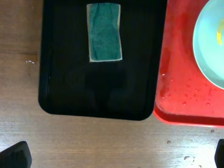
So is the red tray seen at (182,95) left of the fingers, or right of them?
right
Project the fingertip-to-red tray seen at (182,95) vector onto the approach axis: how long is it (m)?
0.24
